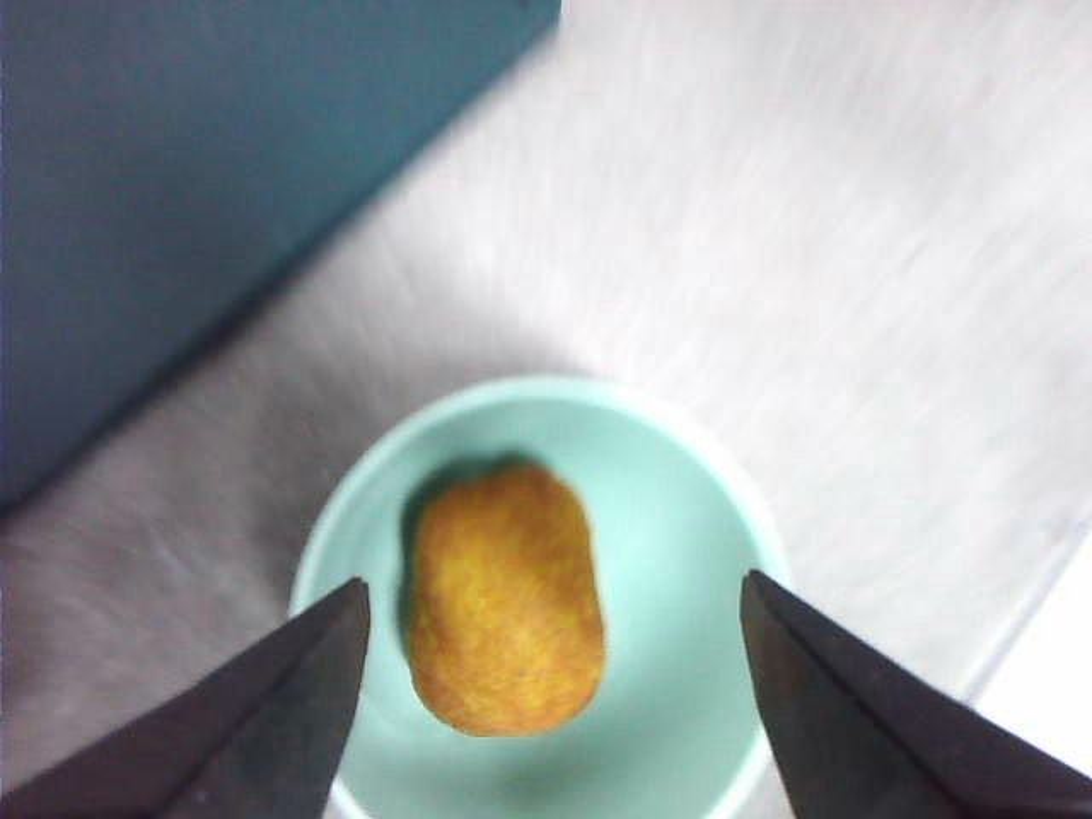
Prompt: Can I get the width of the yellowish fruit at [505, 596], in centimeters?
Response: roughly 5.1 cm

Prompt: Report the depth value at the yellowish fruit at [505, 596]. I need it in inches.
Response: roughly 7.7 in

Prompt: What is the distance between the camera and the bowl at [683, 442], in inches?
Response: roughly 8.2 in

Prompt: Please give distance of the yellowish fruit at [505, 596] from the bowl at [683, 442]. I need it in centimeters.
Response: roughly 6.2 cm

